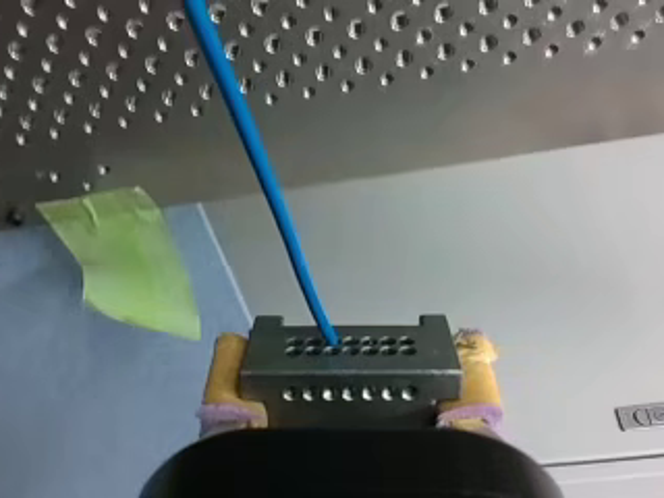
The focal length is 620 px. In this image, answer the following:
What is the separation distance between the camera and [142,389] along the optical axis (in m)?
0.554

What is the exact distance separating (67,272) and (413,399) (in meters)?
0.410

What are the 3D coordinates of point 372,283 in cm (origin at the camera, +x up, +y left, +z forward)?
(-2.6, -3.1, 47.4)

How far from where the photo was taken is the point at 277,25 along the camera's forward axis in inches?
11.56

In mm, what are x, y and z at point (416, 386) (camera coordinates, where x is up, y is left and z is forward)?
(-25, -15, 113)

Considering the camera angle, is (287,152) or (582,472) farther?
(582,472)

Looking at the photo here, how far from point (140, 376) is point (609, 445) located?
507mm

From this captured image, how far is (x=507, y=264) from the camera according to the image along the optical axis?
45.8 cm

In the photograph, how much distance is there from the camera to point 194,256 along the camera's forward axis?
1.468 feet

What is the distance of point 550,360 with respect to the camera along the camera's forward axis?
58.4cm

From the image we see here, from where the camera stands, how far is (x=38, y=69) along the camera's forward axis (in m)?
0.312

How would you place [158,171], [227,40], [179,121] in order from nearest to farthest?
[227,40], [179,121], [158,171]

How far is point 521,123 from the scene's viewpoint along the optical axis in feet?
1.113

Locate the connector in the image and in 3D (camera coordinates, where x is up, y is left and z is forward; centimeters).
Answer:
[349, 368], at (-2.2, -0.3, 11.4)

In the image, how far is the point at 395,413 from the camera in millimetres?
115

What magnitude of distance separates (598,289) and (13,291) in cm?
45.3

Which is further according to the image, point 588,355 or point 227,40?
point 588,355

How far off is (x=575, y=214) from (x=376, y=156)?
0.156 metres
